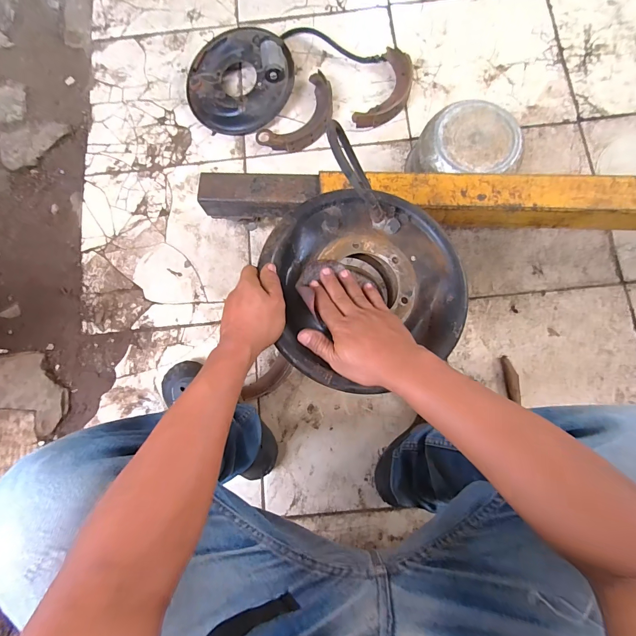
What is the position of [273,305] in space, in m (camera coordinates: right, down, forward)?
(-0.051, -0.014, 0.391)

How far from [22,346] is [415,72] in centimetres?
113.1

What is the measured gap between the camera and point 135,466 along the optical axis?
0.266m

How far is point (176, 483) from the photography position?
0.859 feet

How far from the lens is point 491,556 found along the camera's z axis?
315mm

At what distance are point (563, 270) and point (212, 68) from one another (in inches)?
37.11

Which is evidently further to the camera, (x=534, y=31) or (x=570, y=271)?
(x=534, y=31)

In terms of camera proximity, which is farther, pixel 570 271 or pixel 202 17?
pixel 202 17

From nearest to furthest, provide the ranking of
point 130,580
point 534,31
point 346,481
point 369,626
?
point 130,580, point 369,626, point 346,481, point 534,31

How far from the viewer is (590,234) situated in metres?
0.753

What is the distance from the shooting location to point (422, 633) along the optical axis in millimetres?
308

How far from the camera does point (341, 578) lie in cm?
34.5

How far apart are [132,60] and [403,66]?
69.3cm

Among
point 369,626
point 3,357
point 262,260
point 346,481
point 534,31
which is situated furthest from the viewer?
point 534,31

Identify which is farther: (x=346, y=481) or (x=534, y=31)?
(x=534, y=31)

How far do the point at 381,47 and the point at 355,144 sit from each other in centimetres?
26.8

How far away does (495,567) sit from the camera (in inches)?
12.24

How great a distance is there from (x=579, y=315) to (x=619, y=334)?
84 mm

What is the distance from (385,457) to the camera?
65.8cm

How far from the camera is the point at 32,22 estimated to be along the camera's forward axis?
3.070 feet

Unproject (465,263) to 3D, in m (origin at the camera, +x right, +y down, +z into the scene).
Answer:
(0.328, -0.121, 0.761)

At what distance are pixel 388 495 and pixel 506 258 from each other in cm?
55.1

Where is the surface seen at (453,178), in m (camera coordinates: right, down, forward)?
(0.245, -0.251, 0.618)
